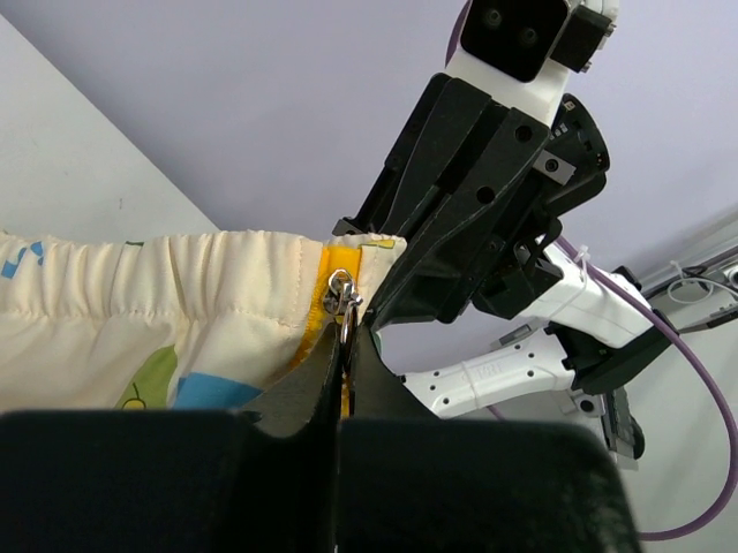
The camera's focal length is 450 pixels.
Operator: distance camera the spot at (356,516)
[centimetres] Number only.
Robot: 2.9
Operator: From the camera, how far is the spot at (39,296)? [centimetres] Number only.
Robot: 17.7
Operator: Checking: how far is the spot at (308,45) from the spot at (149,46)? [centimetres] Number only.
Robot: 20.6
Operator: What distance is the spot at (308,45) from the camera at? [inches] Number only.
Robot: 22.8
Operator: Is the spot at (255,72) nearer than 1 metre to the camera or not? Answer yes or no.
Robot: Yes
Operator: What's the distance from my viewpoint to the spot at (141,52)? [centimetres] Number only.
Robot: 58.1
